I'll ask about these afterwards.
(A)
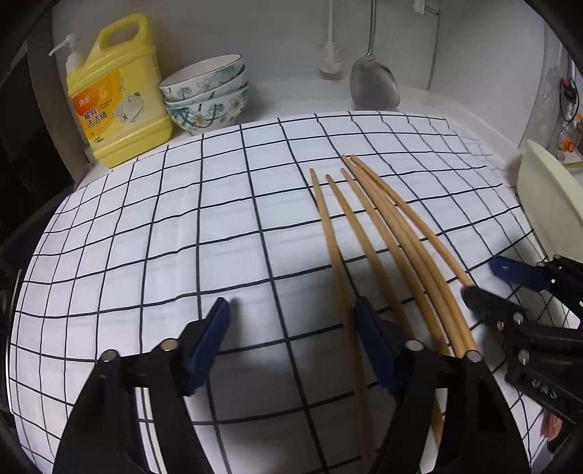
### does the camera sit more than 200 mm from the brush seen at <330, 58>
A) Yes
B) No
A

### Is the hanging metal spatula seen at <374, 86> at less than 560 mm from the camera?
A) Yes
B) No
A

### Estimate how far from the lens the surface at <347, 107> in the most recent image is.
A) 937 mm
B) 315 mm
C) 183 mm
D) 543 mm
B

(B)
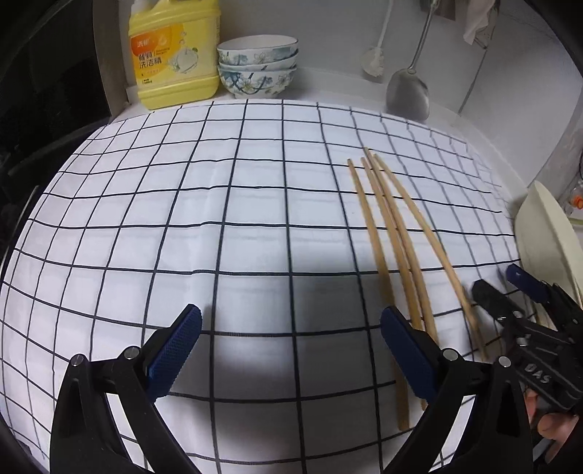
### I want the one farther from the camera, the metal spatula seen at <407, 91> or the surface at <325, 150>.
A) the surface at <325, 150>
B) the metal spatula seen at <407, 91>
B

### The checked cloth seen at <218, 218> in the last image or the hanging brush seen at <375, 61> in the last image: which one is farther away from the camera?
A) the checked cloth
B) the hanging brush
B

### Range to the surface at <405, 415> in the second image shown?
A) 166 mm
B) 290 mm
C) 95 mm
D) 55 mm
C

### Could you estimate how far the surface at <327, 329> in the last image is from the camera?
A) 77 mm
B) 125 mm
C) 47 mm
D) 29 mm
B

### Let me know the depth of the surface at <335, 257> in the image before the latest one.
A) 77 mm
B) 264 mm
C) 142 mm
C

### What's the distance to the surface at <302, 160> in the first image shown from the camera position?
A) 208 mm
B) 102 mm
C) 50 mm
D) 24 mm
A

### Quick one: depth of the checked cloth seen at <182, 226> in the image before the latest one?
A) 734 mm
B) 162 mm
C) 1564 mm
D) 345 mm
B

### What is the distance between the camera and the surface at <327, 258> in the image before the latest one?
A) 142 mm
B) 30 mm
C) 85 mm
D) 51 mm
A

